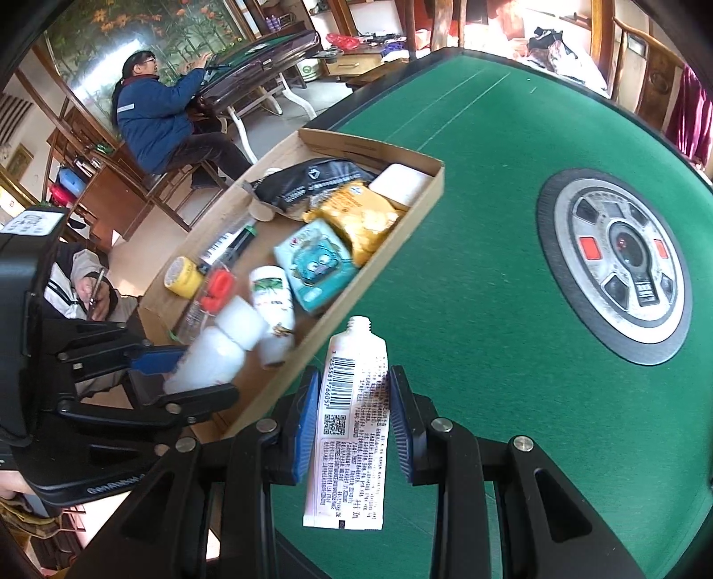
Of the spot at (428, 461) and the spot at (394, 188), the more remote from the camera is the spot at (394, 188).
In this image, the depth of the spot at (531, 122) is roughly 25.7cm.
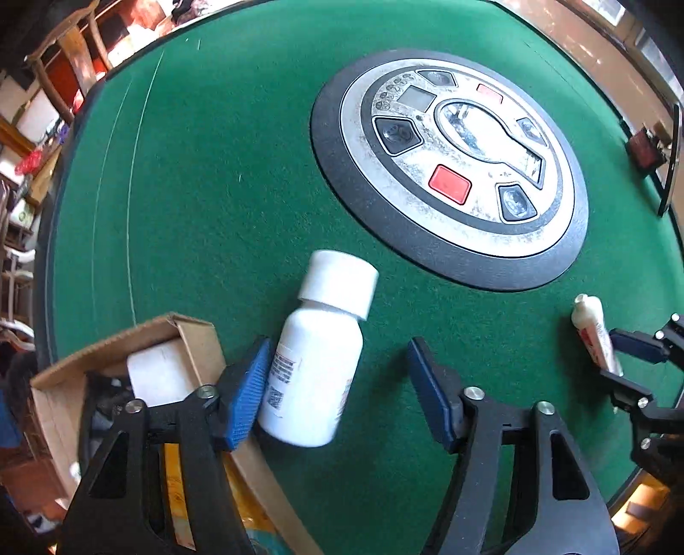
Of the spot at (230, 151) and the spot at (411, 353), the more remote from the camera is the spot at (230, 151).
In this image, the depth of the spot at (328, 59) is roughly 15.8cm.
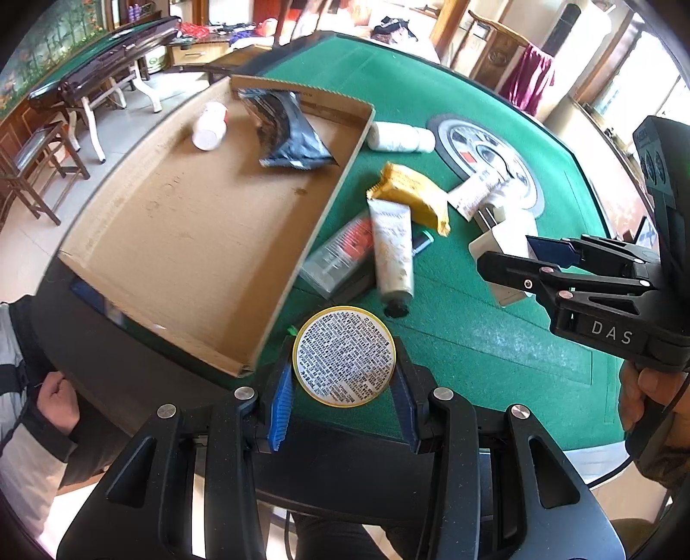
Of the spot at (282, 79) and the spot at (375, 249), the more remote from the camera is the spot at (282, 79).
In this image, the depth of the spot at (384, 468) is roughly 15.1cm.
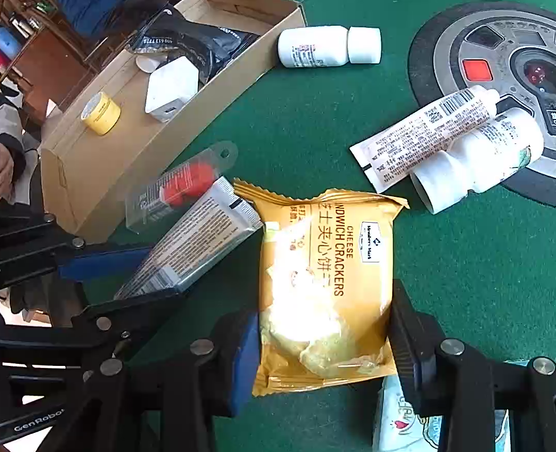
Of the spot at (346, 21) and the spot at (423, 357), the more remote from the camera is the spot at (346, 21).
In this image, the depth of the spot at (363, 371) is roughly 10.4cm.
